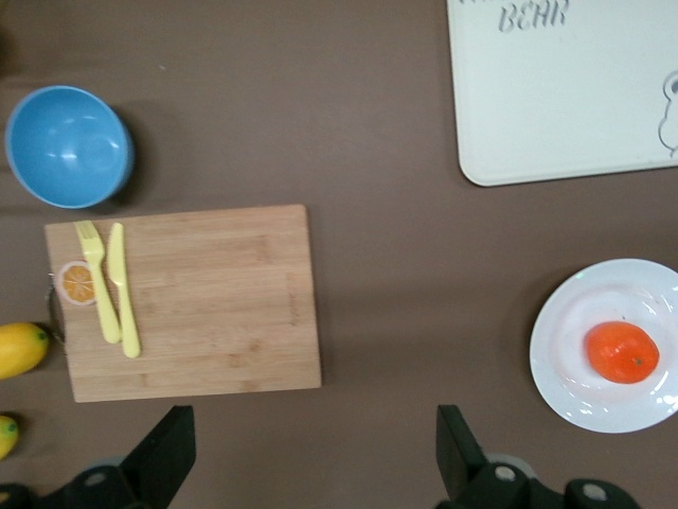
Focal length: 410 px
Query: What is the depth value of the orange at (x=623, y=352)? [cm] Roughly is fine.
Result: Somewhere near 48 cm.
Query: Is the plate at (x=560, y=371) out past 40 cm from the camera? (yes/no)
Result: yes
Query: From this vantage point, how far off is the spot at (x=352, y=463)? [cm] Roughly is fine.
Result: I'd estimate 56 cm.
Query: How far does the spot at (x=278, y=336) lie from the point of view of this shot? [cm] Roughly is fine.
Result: The camera is 53 cm from the spot at (x=278, y=336).
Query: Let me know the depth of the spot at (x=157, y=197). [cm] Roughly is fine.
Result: Somewhere near 52 cm.
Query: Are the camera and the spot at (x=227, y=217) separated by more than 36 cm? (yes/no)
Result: yes
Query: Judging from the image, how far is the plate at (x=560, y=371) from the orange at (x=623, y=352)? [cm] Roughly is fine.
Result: I'd say 8 cm.
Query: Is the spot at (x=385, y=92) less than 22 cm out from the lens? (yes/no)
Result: no
